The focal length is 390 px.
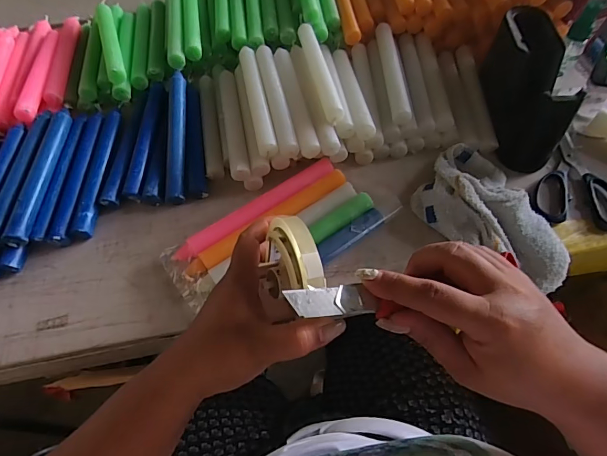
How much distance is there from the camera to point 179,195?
0.454 metres

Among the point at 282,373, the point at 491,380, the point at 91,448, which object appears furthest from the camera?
the point at 282,373

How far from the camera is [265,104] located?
1.578 ft

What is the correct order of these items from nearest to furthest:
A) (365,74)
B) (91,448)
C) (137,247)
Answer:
(91,448)
(137,247)
(365,74)

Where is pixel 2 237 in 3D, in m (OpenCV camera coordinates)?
(-0.315, 0.010, 0.407)

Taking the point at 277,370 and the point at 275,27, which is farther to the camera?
the point at 277,370

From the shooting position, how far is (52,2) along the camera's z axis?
0.757 m

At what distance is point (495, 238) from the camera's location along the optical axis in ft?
1.313

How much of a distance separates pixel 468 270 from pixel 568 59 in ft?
1.311

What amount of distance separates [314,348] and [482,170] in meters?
0.340

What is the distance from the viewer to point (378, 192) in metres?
0.449

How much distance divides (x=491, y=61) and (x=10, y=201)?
61.1 cm

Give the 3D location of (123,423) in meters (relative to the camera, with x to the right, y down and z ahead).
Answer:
(-0.114, 0.124, 0.247)

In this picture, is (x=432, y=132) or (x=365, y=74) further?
(x=365, y=74)

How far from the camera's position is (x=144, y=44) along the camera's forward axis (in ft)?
1.943

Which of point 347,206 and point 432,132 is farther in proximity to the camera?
point 432,132

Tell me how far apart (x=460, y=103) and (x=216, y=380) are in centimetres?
47.2

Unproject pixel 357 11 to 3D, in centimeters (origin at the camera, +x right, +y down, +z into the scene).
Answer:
(8.0, -31.9, 57.5)

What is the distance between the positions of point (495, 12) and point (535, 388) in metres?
0.493

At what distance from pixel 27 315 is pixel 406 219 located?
0.418 m

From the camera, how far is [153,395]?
0.245 meters

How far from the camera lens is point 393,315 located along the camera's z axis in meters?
0.244

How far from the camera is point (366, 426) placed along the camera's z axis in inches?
14.98
